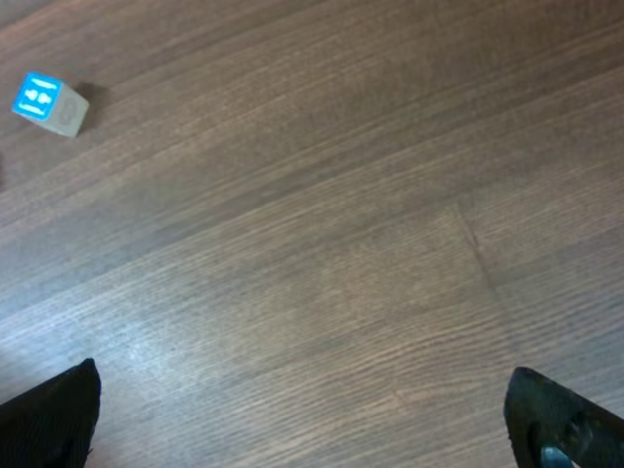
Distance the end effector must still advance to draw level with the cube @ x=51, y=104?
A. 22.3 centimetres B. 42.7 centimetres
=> A
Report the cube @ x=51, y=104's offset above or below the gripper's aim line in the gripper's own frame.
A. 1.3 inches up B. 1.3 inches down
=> A
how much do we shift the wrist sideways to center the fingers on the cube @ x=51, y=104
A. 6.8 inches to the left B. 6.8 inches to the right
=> A
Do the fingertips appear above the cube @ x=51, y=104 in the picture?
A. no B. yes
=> A
